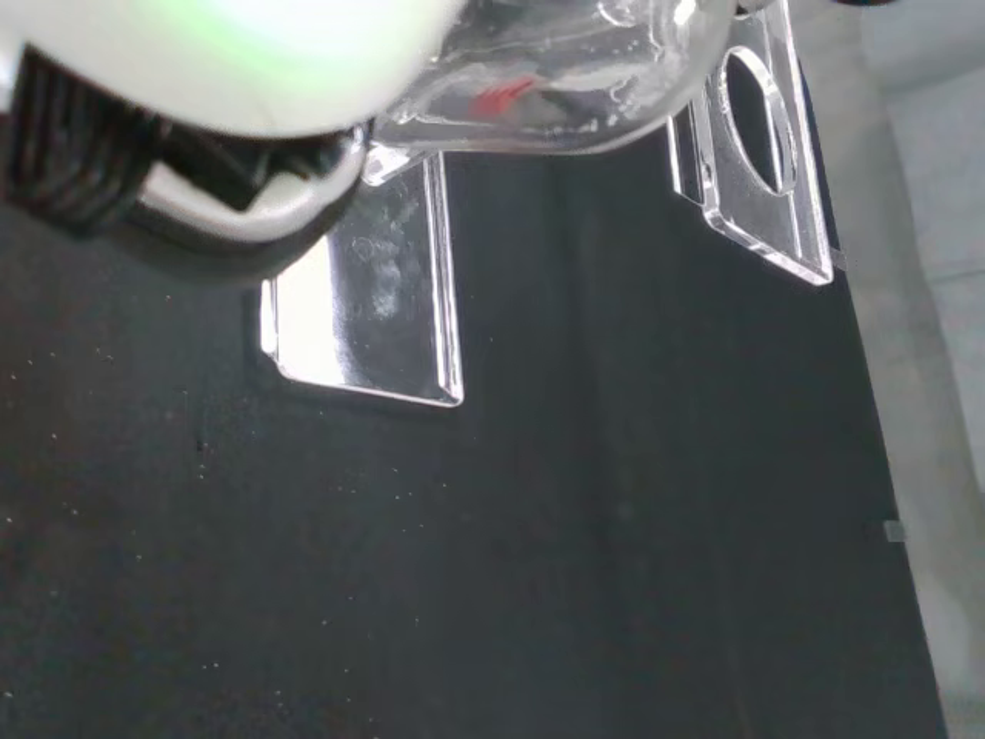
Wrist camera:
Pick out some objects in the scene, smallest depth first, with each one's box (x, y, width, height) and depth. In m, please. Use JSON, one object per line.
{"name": "clear acrylic plate", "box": [668, 0, 166, 285], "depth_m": 0.276}
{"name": "clear acrylic plate", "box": [260, 155, 203, 251], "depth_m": 0.377}
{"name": "clear acrylic holder", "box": [262, 0, 575, 406], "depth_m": 0.377}

